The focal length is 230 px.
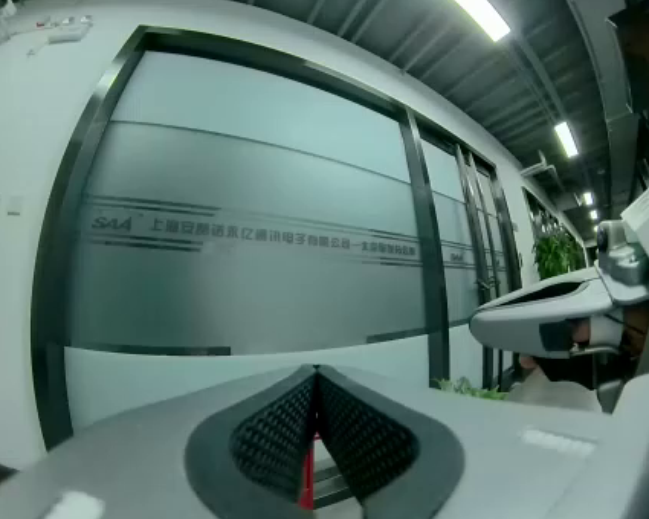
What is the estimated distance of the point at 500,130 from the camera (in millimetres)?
2566

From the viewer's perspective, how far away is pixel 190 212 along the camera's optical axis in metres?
0.892

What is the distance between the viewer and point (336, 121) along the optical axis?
1371 mm

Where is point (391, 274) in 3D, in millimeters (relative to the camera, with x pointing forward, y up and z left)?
(1352, -88, -402)

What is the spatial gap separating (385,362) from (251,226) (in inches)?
40.41

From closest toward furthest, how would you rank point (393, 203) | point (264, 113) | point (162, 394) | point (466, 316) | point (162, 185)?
1. point (162, 394)
2. point (162, 185)
3. point (264, 113)
4. point (393, 203)
5. point (466, 316)

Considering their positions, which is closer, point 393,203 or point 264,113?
point 264,113

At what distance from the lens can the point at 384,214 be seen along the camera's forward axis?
55.35 inches

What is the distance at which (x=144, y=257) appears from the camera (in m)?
0.780

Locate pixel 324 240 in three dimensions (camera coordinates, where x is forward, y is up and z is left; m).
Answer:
(1.178, 0.098, 0.000)

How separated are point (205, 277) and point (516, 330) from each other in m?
0.983

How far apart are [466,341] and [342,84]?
214.8 centimetres

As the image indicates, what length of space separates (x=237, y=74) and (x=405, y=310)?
5.829ft

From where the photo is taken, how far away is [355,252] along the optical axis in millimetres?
1251

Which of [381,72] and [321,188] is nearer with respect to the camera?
[321,188]

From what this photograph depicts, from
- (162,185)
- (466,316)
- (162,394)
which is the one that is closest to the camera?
(162,394)

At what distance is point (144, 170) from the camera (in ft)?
2.674

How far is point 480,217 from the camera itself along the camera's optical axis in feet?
6.401

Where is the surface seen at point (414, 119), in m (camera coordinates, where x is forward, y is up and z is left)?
(1.683, 1.165, -0.767)

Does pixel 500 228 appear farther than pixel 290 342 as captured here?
Yes

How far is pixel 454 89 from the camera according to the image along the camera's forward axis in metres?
2.077

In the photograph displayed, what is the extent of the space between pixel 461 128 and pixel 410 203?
1502 mm

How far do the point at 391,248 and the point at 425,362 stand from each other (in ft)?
2.555
